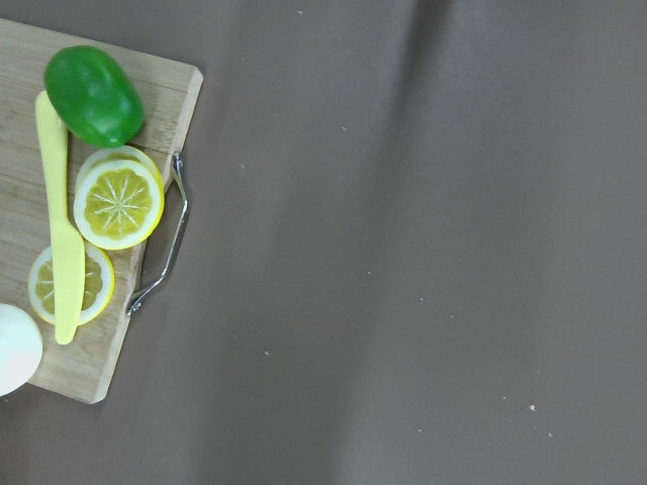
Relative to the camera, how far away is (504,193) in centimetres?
30.2

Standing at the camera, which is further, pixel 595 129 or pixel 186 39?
pixel 186 39

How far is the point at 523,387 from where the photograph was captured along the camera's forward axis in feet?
0.955

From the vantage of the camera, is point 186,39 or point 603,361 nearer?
point 603,361

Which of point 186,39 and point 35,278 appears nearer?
point 35,278

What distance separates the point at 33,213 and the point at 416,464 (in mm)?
302

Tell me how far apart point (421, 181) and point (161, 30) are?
20.9cm

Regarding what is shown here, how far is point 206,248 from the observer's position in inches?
12.28

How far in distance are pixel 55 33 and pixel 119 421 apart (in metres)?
0.274

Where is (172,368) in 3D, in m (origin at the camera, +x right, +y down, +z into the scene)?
(-0.100, 0.084, 0.307)

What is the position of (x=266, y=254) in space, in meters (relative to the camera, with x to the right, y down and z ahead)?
(-0.039, 0.009, 0.309)

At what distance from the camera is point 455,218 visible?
30.3 cm

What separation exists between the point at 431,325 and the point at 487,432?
7.4cm

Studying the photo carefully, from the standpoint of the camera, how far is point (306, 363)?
0.301m

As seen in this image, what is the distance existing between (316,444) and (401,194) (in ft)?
0.555

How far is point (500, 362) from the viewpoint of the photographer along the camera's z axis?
0.293 meters

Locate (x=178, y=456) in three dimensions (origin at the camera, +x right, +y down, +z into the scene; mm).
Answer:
(-95, 139, 302)

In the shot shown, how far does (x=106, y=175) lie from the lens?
0.952 ft

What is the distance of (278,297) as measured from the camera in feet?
1.004

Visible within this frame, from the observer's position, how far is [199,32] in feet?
1.067

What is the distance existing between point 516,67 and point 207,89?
207 millimetres
